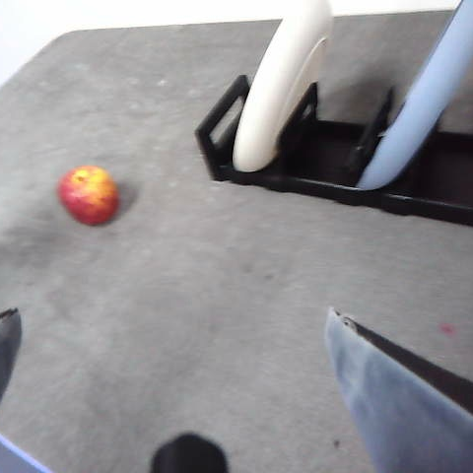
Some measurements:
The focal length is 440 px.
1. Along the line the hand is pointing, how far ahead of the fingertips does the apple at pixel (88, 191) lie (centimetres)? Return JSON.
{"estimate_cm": 41.1}
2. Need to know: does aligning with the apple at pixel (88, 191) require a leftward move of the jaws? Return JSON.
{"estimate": true}
